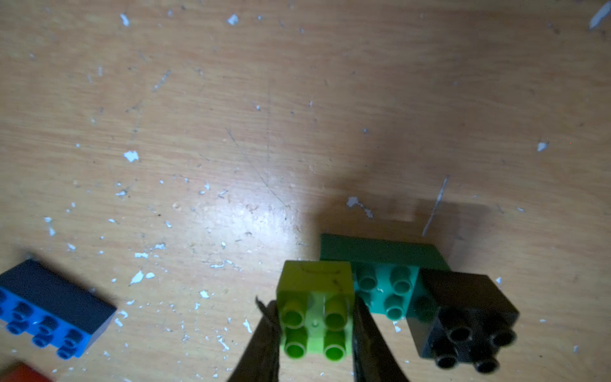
Input: Would a sideways shift to the camera's right take the gripper toward or away from the black square brick at (469, 314)?
Output: Toward.
Input: If you faced the camera, which of your ears, right or left, would be farther from the black square brick at (469, 314)?
Output: Right.
